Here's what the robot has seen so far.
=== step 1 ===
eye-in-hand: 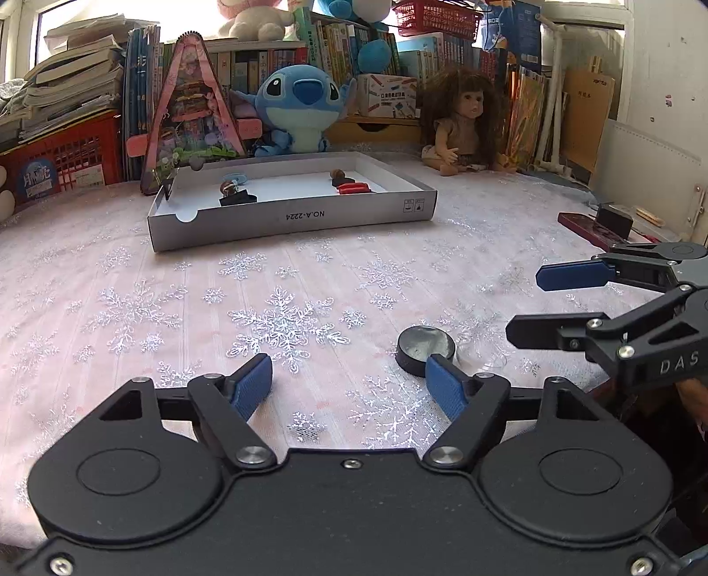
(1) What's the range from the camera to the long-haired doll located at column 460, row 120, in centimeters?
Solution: 60.0 centimetres.
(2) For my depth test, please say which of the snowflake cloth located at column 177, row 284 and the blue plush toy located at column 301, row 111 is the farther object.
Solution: The blue plush toy.
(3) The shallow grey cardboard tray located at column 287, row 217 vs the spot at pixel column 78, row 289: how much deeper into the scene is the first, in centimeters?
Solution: 9.4 centimetres.
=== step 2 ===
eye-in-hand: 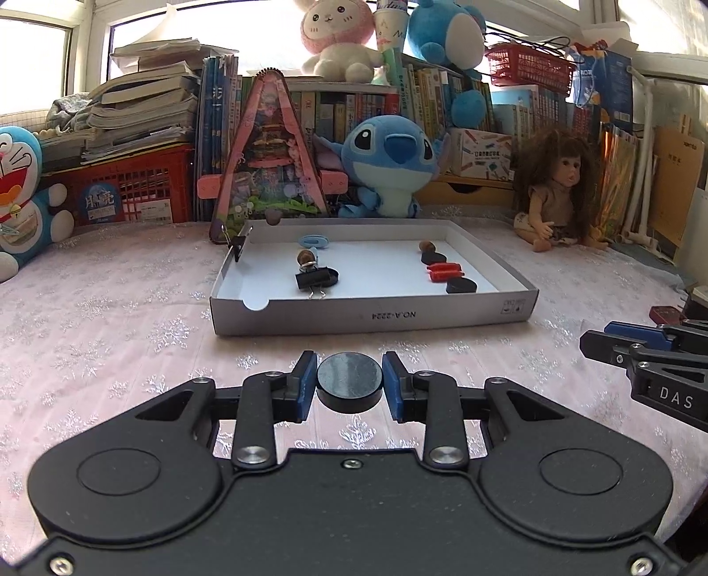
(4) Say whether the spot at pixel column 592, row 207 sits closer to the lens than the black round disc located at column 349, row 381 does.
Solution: No.
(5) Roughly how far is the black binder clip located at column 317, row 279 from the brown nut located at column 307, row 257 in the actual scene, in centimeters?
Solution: 3.6 centimetres.
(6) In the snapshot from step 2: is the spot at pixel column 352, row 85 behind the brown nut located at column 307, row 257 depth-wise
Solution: Yes.
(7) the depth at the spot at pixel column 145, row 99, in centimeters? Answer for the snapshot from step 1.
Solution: 43.5 centimetres.
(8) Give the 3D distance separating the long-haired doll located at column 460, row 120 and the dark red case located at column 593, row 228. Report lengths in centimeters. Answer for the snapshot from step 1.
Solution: 35.2 centimetres.
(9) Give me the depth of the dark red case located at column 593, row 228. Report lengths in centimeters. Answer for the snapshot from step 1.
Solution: 40.0 centimetres.
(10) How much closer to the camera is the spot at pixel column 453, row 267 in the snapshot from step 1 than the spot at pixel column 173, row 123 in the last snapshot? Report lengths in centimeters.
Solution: 15.2 centimetres.
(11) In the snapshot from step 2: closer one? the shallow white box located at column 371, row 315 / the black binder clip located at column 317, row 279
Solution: The shallow white box.
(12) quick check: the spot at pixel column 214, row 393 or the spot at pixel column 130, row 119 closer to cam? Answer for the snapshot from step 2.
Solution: The spot at pixel column 214, row 393.
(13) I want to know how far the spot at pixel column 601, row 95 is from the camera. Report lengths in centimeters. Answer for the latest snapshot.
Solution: 55.7 centimetres.
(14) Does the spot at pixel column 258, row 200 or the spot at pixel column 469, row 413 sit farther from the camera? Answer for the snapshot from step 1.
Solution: The spot at pixel column 258, row 200.
